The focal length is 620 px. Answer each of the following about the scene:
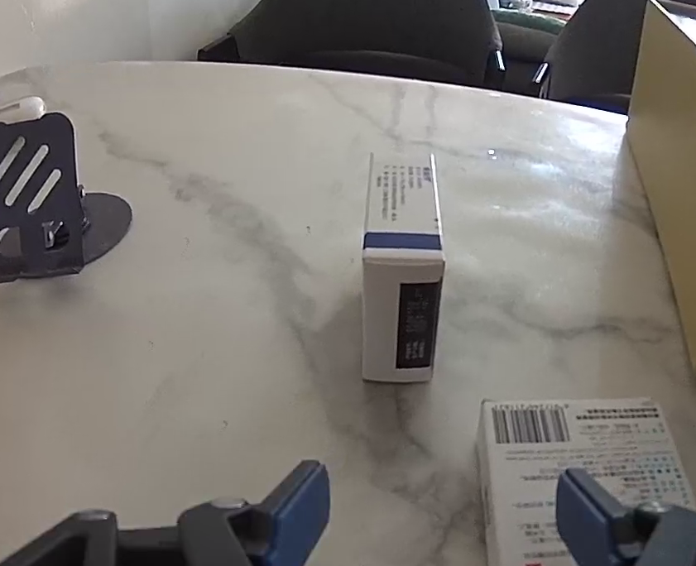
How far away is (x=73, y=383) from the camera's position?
0.787 feet

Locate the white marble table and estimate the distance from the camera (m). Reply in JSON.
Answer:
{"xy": [189, 400], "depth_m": 0.233}

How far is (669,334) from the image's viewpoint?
256mm

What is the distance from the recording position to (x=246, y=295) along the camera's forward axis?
0.930 ft

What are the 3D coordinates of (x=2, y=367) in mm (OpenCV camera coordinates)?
(-159, 34, 248)

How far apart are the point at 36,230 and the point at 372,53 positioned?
0.978 metres

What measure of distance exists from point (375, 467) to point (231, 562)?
130 mm

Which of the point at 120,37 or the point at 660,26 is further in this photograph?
the point at 120,37

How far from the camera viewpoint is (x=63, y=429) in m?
0.221

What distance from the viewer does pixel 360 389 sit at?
23.6 centimetres

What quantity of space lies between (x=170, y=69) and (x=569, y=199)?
1.326 feet

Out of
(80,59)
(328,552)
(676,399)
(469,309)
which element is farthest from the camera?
(80,59)

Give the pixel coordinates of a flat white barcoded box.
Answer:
[546,482]

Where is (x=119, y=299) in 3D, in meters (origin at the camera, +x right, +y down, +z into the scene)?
(-0.110, 0.006, 0.283)

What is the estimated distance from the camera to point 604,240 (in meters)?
0.319

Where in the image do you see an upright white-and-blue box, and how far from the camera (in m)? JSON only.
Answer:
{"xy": [402, 284], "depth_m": 0.209}

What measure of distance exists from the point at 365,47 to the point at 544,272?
962 millimetres

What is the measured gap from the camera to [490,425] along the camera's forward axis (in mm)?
193

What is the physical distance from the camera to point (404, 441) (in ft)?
0.706

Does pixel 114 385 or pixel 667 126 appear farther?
pixel 667 126
